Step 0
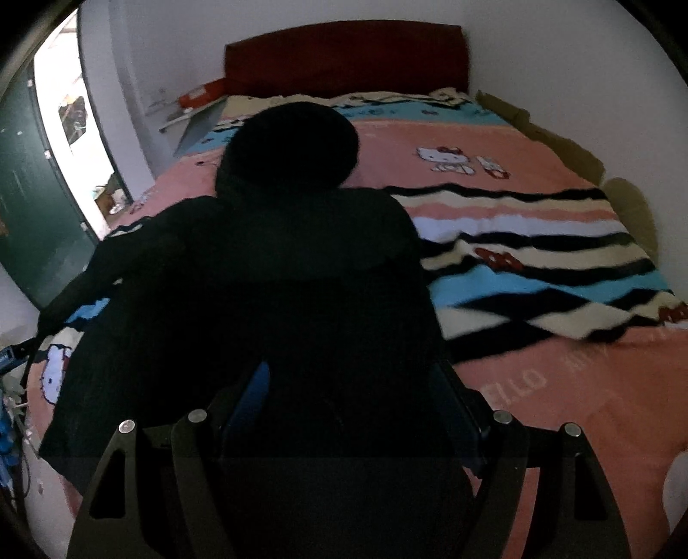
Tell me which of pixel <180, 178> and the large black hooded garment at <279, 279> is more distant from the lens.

pixel <180, 178>

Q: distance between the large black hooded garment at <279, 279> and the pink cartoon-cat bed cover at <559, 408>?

33.2 cm

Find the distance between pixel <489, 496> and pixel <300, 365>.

18.7 cm

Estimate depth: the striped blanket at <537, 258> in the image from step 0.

34.4 cm

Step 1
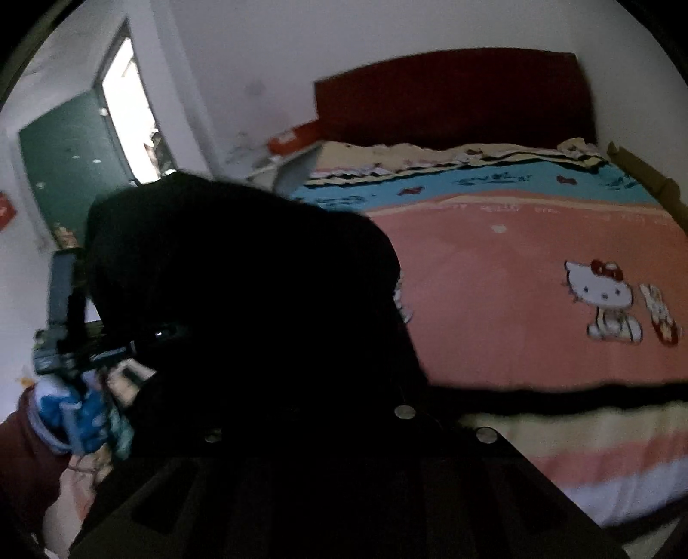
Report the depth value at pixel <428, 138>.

108.6 cm

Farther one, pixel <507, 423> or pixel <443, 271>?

pixel <443, 271>

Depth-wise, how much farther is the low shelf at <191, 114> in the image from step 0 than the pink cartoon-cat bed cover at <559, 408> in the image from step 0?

81.8 cm

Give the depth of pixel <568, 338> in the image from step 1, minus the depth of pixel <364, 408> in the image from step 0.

9.5 cm

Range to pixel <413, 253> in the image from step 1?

52.8 cm

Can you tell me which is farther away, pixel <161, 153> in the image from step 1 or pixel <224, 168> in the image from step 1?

pixel <161, 153> in the image from step 1

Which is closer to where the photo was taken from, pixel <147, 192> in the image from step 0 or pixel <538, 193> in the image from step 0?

pixel <538, 193> in the image from step 0

